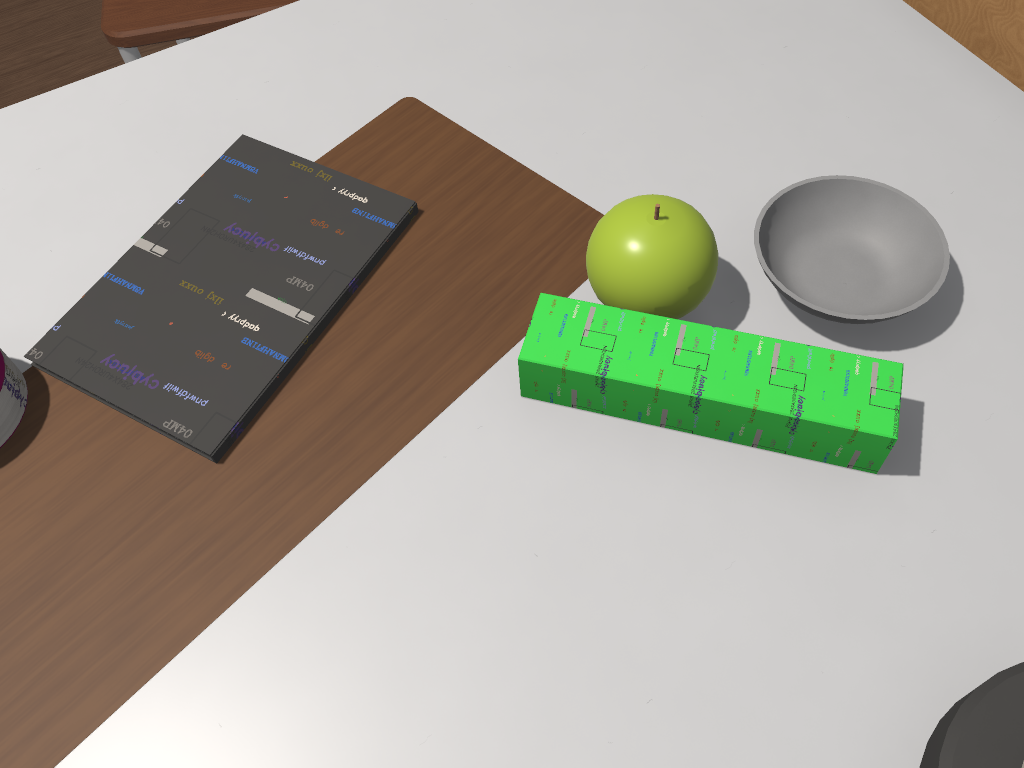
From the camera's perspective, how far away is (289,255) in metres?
0.58

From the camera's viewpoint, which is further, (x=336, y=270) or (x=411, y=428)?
(x=336, y=270)

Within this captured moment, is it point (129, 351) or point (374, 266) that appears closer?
point (129, 351)

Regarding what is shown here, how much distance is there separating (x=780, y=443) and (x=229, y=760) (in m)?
0.32

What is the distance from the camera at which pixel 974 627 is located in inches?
17.61

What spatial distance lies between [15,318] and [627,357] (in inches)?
15.14

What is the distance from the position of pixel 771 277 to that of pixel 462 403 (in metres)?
0.19

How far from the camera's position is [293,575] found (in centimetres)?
48.0

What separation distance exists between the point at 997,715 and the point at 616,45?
51.3cm

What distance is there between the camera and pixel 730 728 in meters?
0.43

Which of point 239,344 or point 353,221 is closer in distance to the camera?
point 239,344

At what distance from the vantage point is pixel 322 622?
46.5 centimetres

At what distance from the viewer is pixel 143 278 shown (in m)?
0.58

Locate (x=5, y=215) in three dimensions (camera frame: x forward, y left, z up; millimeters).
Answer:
(631, 345, 115)

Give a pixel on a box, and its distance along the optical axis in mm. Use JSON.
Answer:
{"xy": [713, 382], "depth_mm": 483}

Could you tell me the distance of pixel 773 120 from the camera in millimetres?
643

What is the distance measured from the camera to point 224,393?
1.743ft

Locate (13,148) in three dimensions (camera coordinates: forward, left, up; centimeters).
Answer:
(66.7, 35.9, 17.0)

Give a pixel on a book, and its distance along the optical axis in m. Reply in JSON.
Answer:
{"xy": [224, 294], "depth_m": 0.571}
